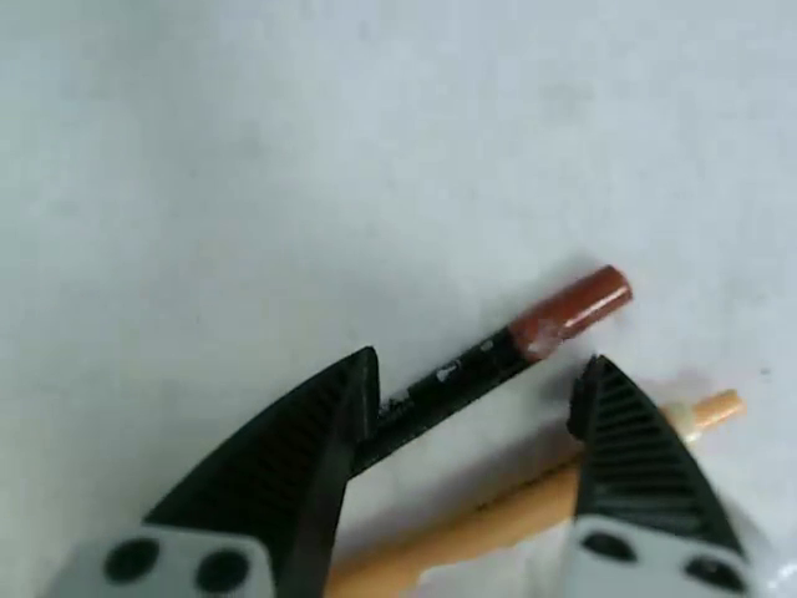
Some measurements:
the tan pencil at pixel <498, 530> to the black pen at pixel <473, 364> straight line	0.040 m
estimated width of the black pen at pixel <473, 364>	0.011 m
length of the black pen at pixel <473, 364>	0.076 m
